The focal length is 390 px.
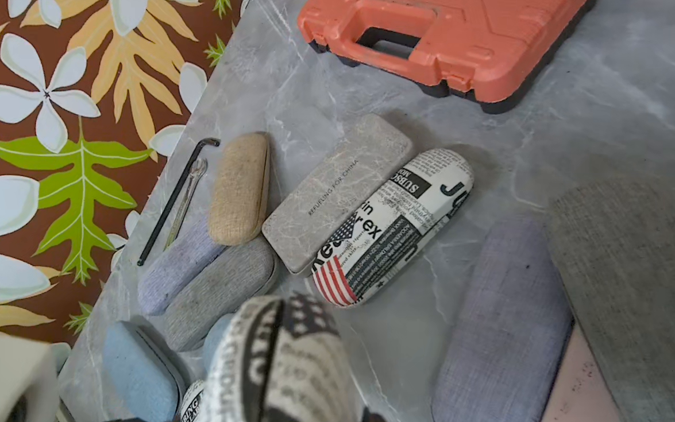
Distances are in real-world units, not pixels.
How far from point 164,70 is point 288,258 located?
16.84 inches

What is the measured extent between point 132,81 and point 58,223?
0.781ft

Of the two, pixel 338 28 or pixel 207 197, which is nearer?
pixel 338 28

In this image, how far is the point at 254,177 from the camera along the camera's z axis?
428mm

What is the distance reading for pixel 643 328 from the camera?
0.751ft

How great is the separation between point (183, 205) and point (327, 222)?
0.825ft

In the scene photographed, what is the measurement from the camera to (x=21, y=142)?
1.470ft

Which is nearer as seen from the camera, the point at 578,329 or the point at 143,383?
the point at 578,329

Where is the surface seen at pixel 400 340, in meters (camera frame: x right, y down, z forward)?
(0.048, 0.100, 0.336)

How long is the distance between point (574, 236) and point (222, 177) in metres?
0.328

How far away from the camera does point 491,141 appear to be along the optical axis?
0.376 m

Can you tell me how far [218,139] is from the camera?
543 mm

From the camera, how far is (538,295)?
0.280m

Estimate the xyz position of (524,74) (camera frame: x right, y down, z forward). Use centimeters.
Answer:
(14.2, -10.1, 35.1)

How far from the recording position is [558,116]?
364 millimetres

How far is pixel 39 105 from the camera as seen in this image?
1.508 feet

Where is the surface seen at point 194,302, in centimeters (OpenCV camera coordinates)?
(-15.8, 9.4, 39.7)

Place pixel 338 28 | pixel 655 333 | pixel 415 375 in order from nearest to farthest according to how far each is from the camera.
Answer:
pixel 655 333 < pixel 415 375 < pixel 338 28

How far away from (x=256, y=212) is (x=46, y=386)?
0.320m

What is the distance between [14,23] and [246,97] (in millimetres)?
311

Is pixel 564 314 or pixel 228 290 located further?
pixel 228 290

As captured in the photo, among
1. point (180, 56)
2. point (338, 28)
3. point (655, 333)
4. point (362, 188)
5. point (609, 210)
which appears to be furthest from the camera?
point (180, 56)

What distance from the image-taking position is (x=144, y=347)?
0.412 meters
